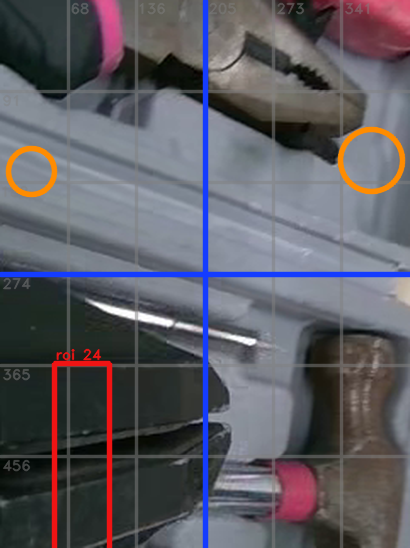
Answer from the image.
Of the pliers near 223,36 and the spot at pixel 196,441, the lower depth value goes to the spot at pixel 196,441.
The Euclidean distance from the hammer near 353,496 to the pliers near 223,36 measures 3.9 inches.
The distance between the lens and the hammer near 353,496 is 5.6 inches.
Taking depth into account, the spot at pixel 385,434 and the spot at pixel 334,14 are 3.8 inches apart.
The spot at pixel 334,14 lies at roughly 6.3 inches from the camera.
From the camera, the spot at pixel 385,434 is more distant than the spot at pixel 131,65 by 0.8 inches.
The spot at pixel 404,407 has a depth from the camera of 6.0 inches.
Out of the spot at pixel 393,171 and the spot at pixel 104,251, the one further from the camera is the spot at pixel 393,171.
